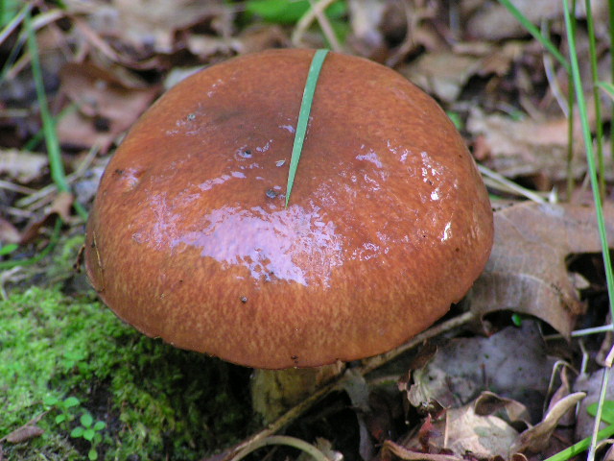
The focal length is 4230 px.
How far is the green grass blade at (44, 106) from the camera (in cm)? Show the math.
Edges: (25, 17), (82, 220)
Real size ≈ 6.6 cm
Size in pixels = √((82 − 25)² + (220 − 17)²) = 211 px
Distance from the camera = focal length × real size ÷ size in pixels = 4230 × 6.6 ÷ 211 = 132.3 cm
